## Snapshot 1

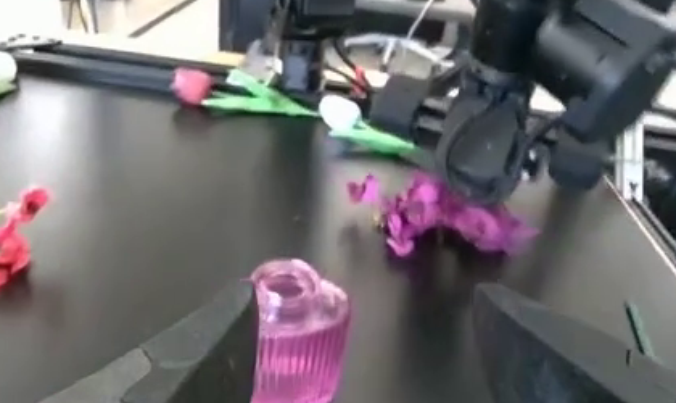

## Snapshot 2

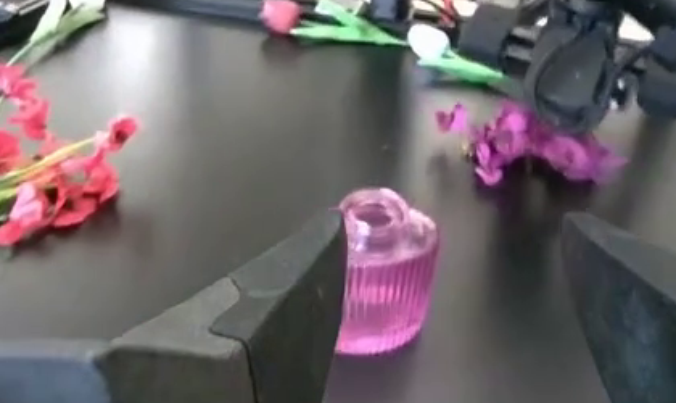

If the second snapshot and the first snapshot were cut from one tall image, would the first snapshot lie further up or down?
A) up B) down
A
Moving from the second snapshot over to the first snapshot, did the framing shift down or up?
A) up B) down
A
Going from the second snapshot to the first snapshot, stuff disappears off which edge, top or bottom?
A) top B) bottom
B
